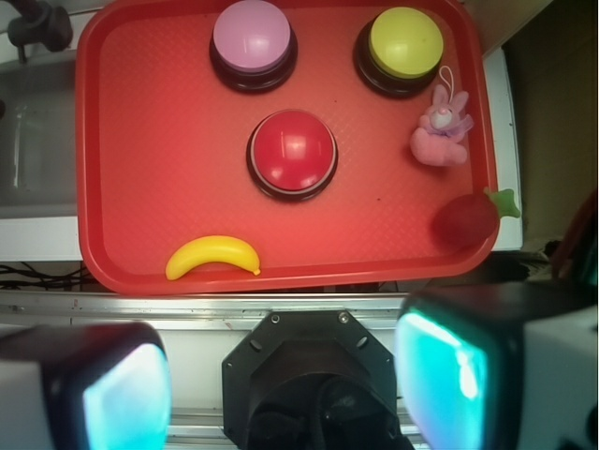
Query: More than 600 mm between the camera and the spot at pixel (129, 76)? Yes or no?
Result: No.
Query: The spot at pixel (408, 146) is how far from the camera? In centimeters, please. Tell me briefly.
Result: From where the picture was taken, the spot at pixel (408, 146) is about 31.6 cm away.
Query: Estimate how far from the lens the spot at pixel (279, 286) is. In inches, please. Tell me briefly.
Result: The spot at pixel (279, 286) sits 11.5 in from the camera.
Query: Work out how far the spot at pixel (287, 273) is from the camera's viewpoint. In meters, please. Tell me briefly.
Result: The z-distance from the camera to the spot at pixel (287, 273) is 0.298 m.
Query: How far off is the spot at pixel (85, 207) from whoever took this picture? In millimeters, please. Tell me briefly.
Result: Looking through the camera, the spot at pixel (85, 207) is about 289 mm away.
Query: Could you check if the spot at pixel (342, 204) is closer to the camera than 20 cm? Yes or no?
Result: No.
